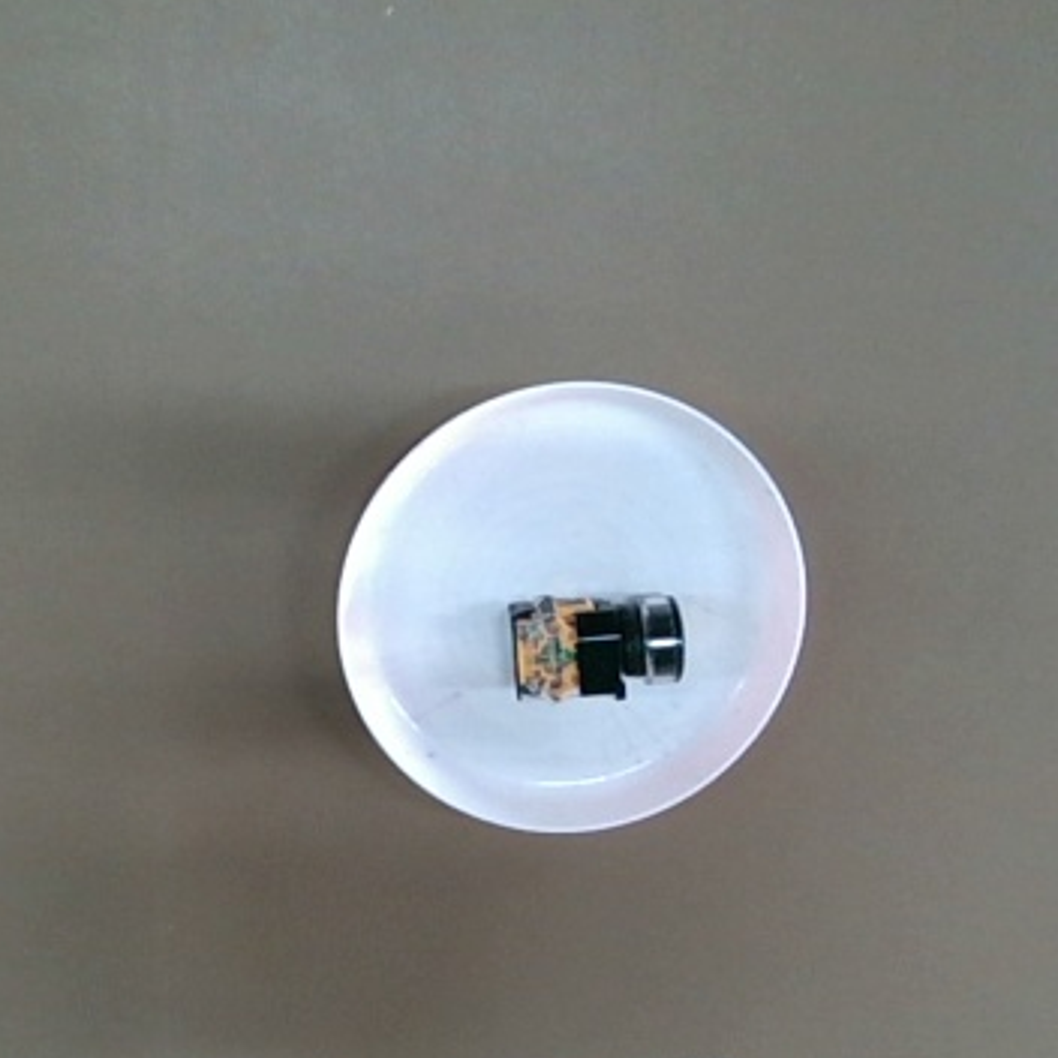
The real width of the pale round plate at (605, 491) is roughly 7.2 in.
